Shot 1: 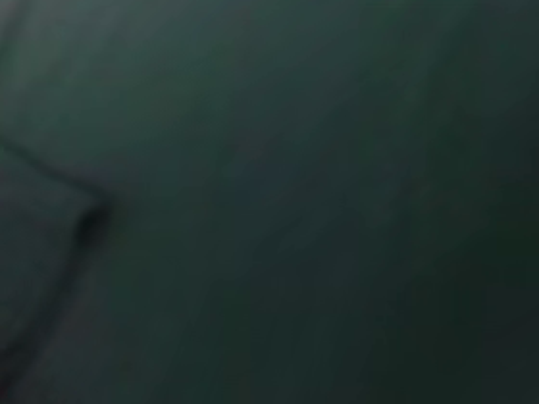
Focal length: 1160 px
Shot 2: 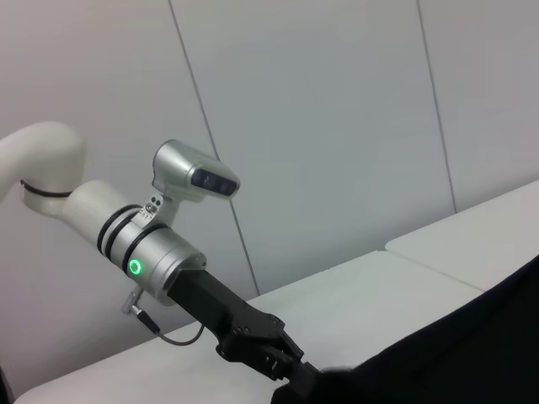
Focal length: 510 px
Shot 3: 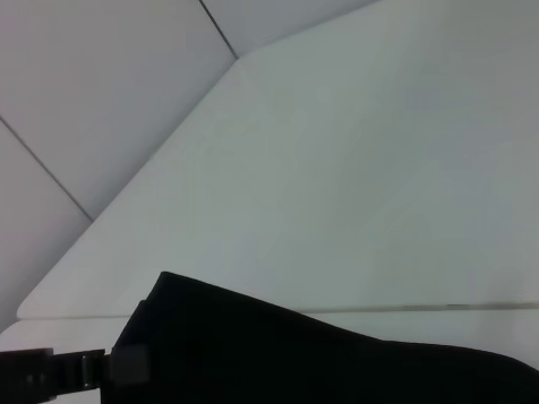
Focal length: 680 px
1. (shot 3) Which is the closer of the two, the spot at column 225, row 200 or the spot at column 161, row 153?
spot at column 225, row 200
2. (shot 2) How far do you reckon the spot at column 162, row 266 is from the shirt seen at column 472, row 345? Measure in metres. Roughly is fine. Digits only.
0.31
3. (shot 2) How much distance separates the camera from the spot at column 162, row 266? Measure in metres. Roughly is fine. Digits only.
0.47
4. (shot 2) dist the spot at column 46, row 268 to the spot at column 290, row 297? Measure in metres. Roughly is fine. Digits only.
0.35
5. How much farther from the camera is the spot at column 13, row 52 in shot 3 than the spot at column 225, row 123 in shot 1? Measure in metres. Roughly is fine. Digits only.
0.50
